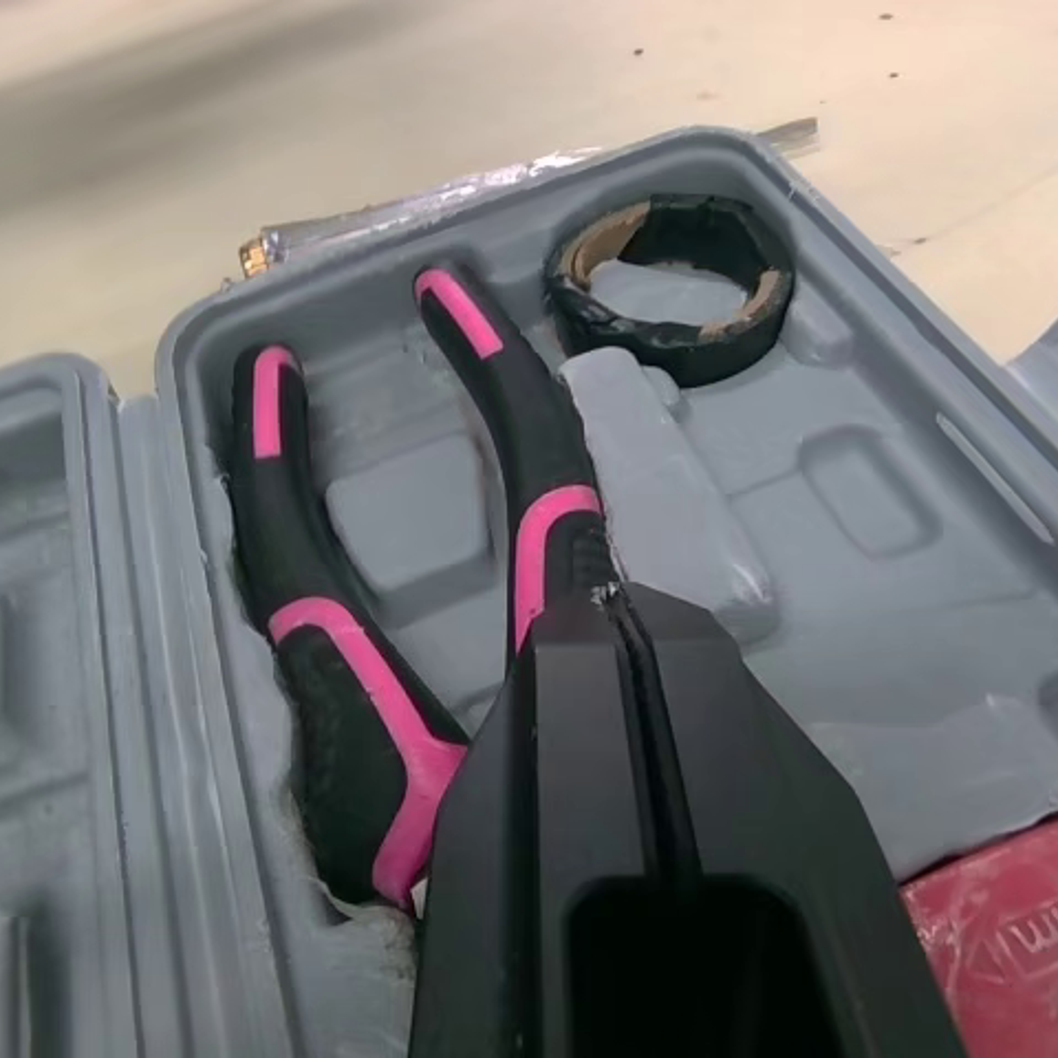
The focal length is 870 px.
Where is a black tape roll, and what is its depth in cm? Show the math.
Location: (708, 232)
Edges: (559, 249), (784, 315)
Span in the image = sqrt((784 - 559)^2 + (315 - 249)^2) = 234 px
Actual span ≈ 4.3 cm
Depth = focal length * actual span / span in the image = 870 * 4.3 / 234 = 16.0 cm
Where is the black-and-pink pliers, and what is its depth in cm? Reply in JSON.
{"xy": [380, 743], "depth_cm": 10.8}
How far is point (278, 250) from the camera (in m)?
0.196
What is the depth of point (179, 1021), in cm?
9.3
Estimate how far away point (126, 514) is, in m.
0.138
